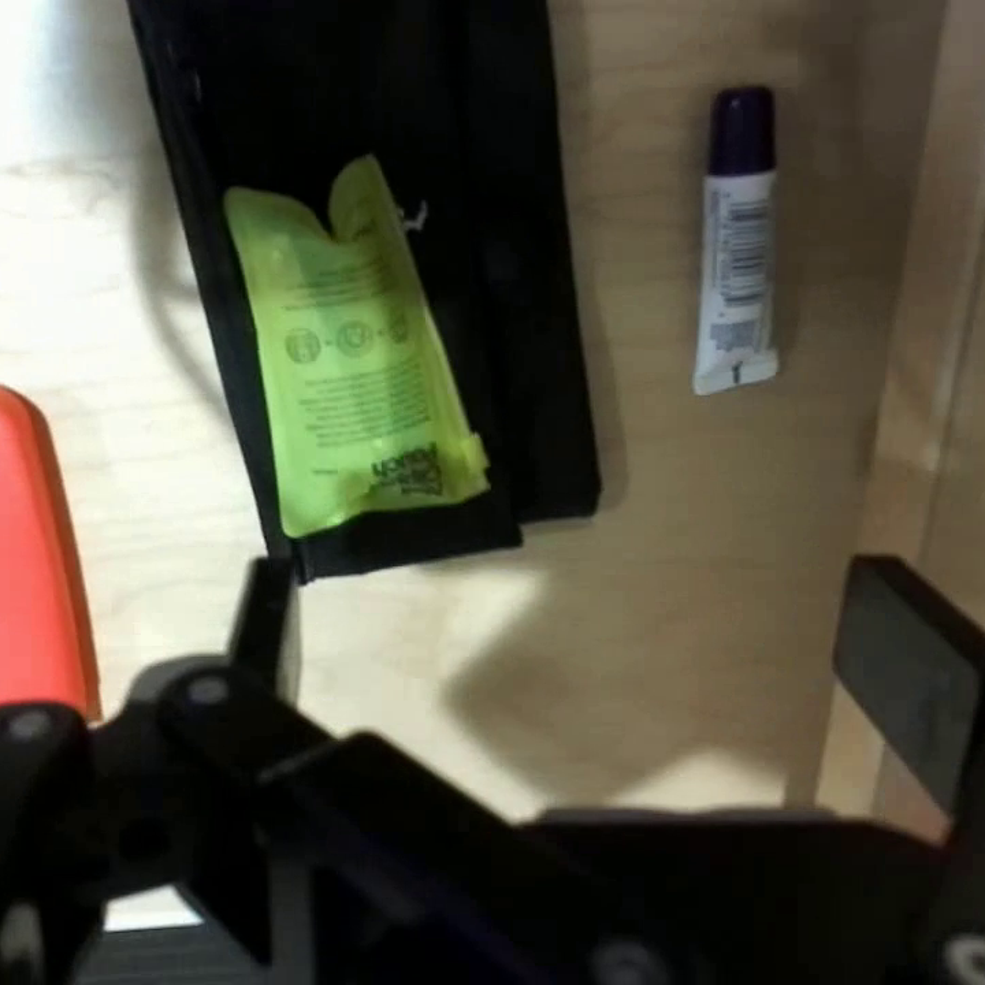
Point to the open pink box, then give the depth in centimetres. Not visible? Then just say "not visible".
not visible
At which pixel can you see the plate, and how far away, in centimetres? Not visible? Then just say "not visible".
not visible
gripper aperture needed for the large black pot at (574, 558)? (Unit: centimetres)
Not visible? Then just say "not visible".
not visible
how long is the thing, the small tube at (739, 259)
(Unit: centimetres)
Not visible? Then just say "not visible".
8 cm.
